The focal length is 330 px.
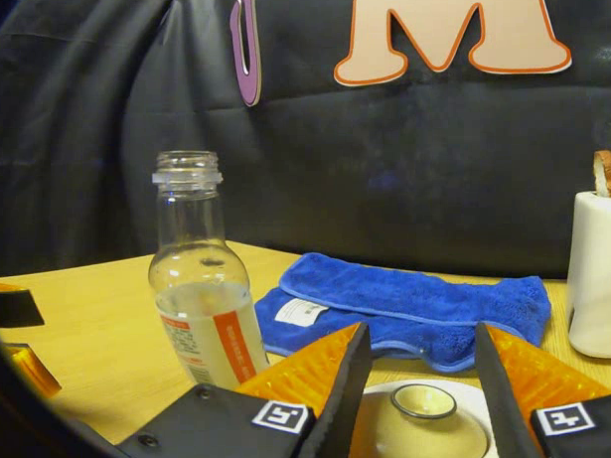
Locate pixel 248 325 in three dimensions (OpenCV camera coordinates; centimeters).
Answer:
(-3.9, 6.6, 18.7)

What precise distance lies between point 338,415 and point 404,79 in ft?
1.632

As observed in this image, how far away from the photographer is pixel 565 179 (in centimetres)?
32.2

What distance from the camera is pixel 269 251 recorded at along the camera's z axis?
0.744 meters

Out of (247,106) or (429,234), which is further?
(247,106)

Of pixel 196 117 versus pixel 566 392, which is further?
pixel 196 117

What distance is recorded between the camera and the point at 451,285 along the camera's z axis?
1.103ft

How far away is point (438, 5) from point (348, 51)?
18.1 cm

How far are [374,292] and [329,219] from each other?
0.846 ft

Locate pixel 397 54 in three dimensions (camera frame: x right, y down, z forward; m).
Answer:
(0.123, -0.313, 0.414)

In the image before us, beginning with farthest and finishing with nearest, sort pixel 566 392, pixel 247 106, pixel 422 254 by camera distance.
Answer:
pixel 247 106, pixel 422 254, pixel 566 392

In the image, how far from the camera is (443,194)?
45.1cm

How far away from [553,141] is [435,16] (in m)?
0.296

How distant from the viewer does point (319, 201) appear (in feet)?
2.000

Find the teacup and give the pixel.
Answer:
(420, 452)

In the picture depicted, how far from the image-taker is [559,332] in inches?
9.92

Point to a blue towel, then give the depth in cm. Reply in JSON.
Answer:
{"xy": [412, 308], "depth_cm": 31.4}

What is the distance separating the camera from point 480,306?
26.9 cm

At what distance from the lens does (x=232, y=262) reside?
0.619 feet
